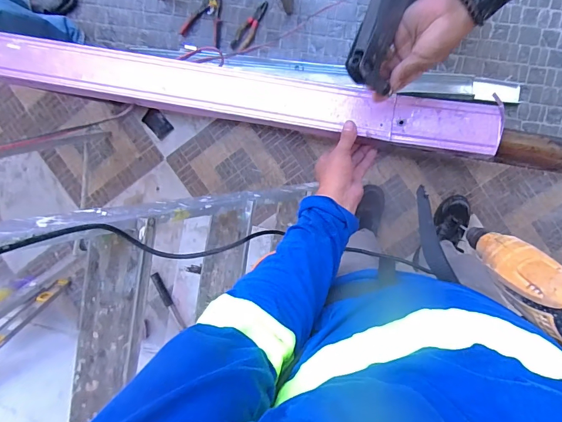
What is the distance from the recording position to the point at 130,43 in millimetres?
1469

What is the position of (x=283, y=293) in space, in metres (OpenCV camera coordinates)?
(0.006, 0.085, 0.402)

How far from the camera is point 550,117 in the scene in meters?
1.168

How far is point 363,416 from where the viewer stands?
0.213m

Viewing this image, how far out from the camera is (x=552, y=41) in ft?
3.684

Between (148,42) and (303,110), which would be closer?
(303,110)

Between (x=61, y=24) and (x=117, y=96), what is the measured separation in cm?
98.9

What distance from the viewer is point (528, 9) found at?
1.113 metres

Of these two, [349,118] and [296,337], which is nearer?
[296,337]

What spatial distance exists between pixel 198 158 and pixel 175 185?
15.9cm

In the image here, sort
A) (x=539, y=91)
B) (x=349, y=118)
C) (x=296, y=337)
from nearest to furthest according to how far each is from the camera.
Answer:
1. (x=296, y=337)
2. (x=349, y=118)
3. (x=539, y=91)

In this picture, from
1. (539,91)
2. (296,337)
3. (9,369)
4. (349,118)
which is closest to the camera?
(296,337)

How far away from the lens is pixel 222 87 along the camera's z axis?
593 millimetres

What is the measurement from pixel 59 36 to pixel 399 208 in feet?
4.291

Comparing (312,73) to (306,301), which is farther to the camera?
(312,73)

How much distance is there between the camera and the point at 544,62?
114.1 centimetres

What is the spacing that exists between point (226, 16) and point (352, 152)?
1.033m

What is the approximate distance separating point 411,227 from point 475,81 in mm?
539

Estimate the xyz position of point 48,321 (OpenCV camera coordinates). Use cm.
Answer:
(-91.7, 43.5, 164.5)

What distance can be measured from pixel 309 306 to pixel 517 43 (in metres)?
1.248

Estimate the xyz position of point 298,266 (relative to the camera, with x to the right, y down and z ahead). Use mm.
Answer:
(21, 61, 425)

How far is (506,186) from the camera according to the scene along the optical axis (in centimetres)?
125.3

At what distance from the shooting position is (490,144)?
1.691 ft
